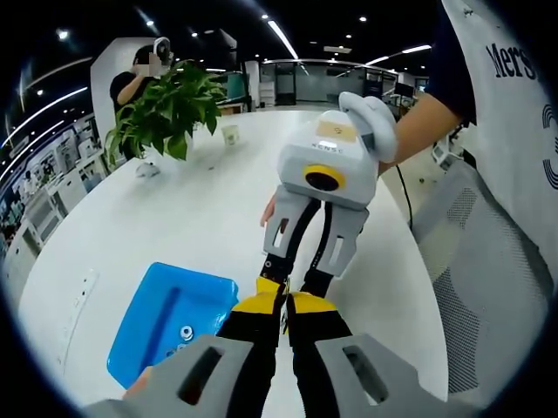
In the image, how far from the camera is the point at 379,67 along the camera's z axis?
393.5 centimetres

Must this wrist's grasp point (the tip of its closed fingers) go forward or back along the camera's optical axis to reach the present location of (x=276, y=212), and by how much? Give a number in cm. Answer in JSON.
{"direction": "forward", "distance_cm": 5.2}

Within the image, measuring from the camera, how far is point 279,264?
6.07 inches

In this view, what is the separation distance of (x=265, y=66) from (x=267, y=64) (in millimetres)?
113

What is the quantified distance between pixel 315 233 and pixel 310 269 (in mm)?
153

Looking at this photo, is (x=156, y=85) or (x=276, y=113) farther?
(x=276, y=113)

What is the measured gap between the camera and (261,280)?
0.151 m

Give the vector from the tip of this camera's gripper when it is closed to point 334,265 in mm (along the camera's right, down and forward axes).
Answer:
(39, -14, 27)

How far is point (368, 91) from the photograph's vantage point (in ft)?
14.687

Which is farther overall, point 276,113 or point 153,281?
point 276,113

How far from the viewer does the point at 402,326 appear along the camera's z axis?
15.7 centimetres

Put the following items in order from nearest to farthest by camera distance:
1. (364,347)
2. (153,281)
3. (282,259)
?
(364,347)
(282,259)
(153,281)

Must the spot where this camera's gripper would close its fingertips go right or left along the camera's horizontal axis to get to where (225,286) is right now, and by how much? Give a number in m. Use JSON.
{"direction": "left", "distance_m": 0.063}

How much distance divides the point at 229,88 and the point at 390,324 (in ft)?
5.889

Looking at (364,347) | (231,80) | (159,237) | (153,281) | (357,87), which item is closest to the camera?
(364,347)

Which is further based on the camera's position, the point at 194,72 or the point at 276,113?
the point at 276,113

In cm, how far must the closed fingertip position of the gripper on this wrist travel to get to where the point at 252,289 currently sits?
12.1

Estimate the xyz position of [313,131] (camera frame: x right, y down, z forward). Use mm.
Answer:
(20, -51, 110)

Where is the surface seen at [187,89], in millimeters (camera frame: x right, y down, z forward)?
(-254, -327, 368)

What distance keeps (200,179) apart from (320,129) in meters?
0.442

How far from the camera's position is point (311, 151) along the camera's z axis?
0.345 ft

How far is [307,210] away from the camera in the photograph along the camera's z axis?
164 mm

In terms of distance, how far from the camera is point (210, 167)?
1.736 feet

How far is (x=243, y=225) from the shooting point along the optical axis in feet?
1.048

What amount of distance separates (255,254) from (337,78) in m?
6.413

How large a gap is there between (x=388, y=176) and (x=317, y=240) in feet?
7.553

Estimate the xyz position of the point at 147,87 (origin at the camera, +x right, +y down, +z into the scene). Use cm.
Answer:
(-40.5, -37.0, 34.6)
